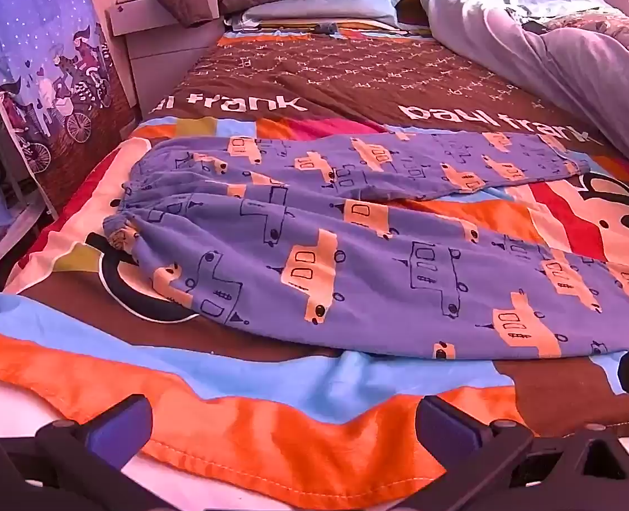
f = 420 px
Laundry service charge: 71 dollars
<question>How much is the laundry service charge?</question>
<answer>71 dollars</answer>
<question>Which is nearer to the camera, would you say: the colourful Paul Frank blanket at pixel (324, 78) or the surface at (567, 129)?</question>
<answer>The surface at (567, 129).</answer>
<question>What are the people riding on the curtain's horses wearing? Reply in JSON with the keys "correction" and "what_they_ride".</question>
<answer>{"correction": "The figures on the curtain are not on horses", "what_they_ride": "bicycles"}</answer>
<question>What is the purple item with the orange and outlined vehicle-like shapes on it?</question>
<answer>It's a pair of loose trousers with a gathered waist.</answer>
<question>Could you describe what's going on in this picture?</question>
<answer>A pair of purple patterned trousers is laid out flat on a bed with a colourful, striped cover. Two dark gripper fingers reach in from the bottom edge, and there are pillows and bunched-up bedding at the far end. A curtain printed with people on bicycles hangs on the left.</answer>
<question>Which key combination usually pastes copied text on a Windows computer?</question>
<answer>Ctrl + V</answer>
